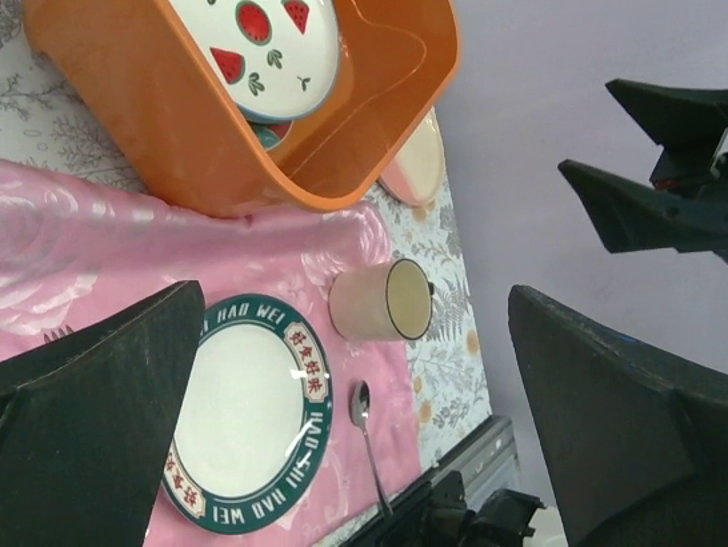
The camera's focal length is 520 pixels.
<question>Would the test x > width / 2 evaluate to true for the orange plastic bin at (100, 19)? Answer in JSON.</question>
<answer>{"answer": "no"}</answer>
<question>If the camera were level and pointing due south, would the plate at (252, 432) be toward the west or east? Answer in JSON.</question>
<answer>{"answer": "east"}</answer>
